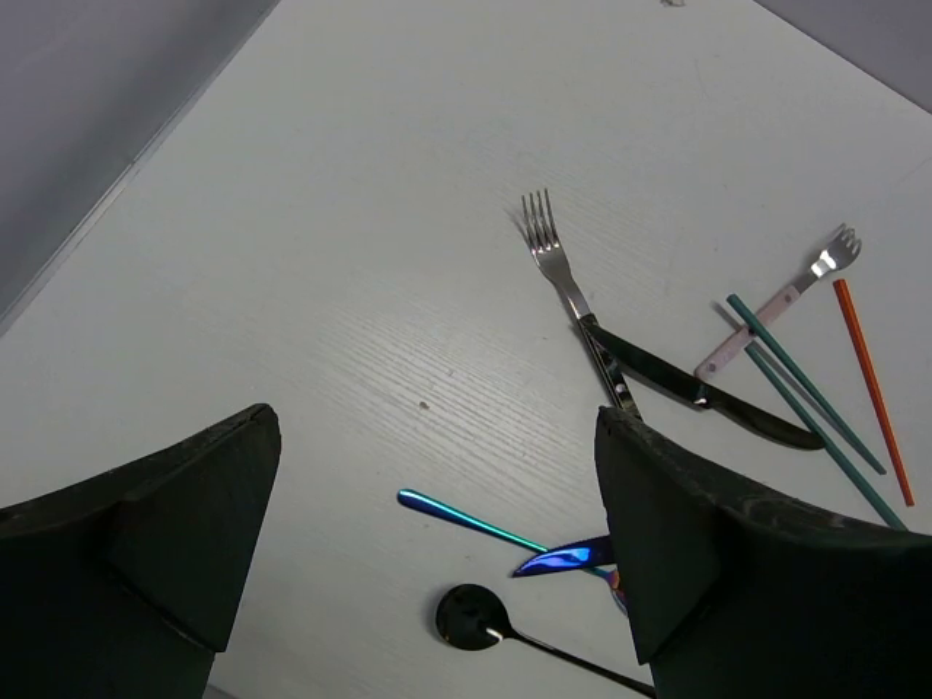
Input: Teleop here — fingers closer to the black-bowled spoon seen at column 474, row 616 or the dark knife seen at column 699, row 385?
Output: the black-bowled spoon
Input: How far does the TCP still need to travel forward to reach the level of the silver fork seen at column 561, row 268, in centimeters?
Output: approximately 24.1 centimetres
Input: What's the horizontal offset of the silver fork seen at column 561, row 268 from the tool tip in this view, in centimeters?
Output: right by 8.3 centimetres
